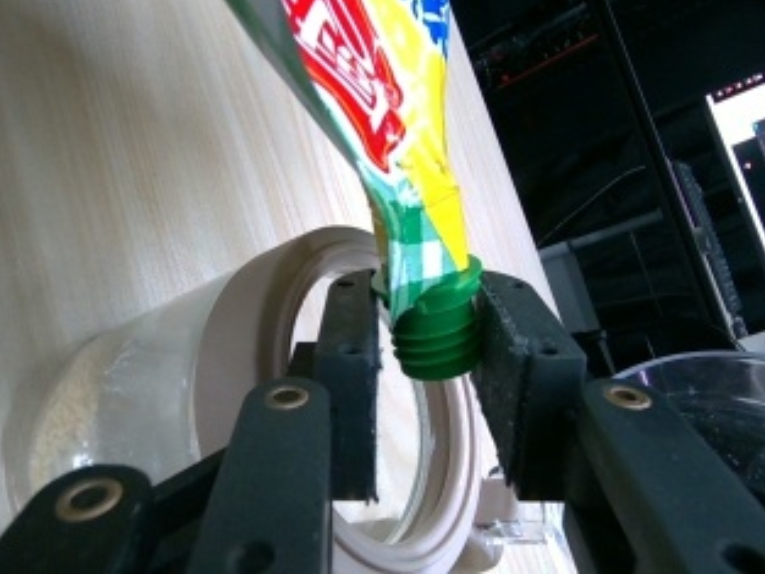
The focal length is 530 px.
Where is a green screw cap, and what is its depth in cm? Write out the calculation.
Location: (436, 338)
Edge pixels: (399, 318), (475, 318)
Size in pixels = 475 - 399 = 76 px
Actual size ≈ 1.3 cm
Depth = focal length * actual size / size in pixels = 530 * 1.3 / 76 = 9.1 cm
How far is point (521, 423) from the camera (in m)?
0.079
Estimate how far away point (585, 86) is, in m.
1.850
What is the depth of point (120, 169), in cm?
19.0
